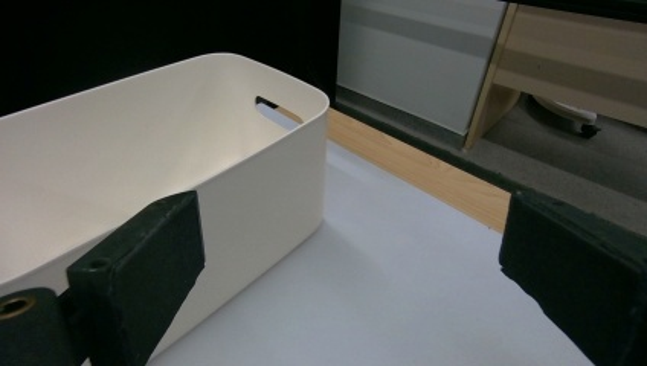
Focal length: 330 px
Is the bin at 252,183 set back farther from the camera than point 525,227?
Yes.
How far is point 344,260 from where the picture was taken, in millimetres?
330 mm.
i need the depth for point 127,104
(in millimetres)
316 mm.
